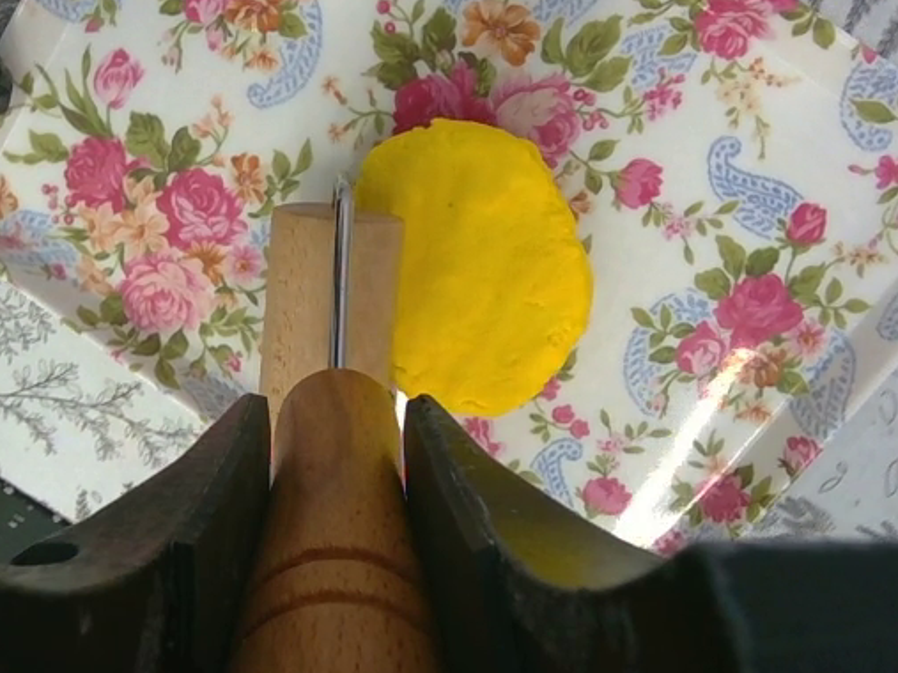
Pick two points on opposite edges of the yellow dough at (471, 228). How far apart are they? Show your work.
Real size: about 9.2 cm
Edge pixels: (449, 121), (510, 409)
Size in the image = sqrt((510 - 449)^2 + (409 - 121)^2) = 294 px
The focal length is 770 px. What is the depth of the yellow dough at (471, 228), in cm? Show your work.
Distance = focal length * real size / size in the image = 770 * 9.2 / 294 = 24.1 cm
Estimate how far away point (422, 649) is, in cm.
8.6
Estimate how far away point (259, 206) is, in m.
0.266
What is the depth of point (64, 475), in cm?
29.9
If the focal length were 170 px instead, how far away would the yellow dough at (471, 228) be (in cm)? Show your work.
Distance = focal length * real size / size in the image = 170 * 9.2 / 294 = 5.3 cm
